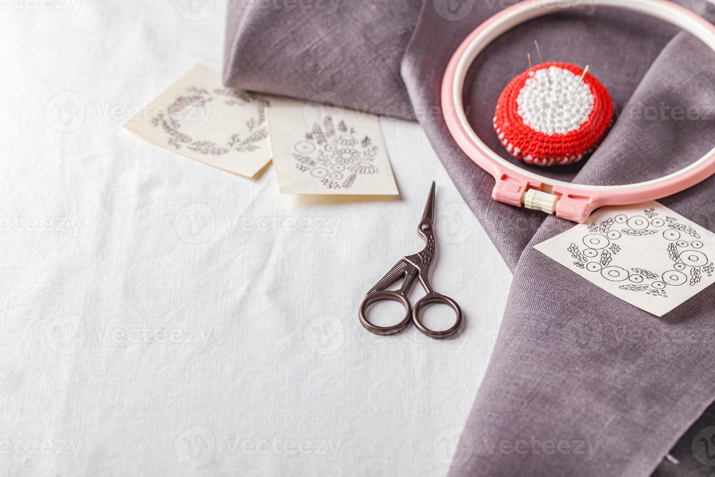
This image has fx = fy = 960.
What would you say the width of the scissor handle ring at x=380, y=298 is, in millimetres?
18 mm
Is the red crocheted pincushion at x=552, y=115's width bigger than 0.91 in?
Yes
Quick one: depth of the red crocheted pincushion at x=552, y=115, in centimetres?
34.9 cm
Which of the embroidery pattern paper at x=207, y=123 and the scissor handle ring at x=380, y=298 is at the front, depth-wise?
The scissor handle ring
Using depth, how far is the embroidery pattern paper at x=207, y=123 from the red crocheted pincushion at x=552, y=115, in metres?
0.138 m
